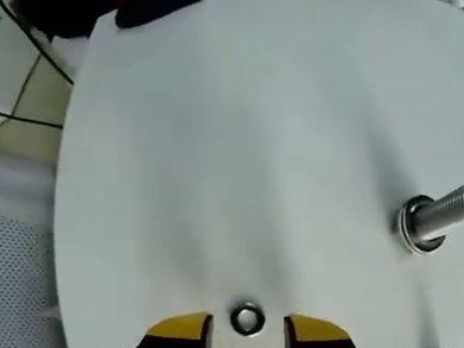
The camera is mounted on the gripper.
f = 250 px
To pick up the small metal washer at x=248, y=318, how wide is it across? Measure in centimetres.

roughly 1.9 centimeters

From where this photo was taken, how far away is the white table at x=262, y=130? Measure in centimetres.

roughly 16.6 centimeters

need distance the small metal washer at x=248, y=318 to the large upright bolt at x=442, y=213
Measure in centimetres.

roughly 11.9 centimeters

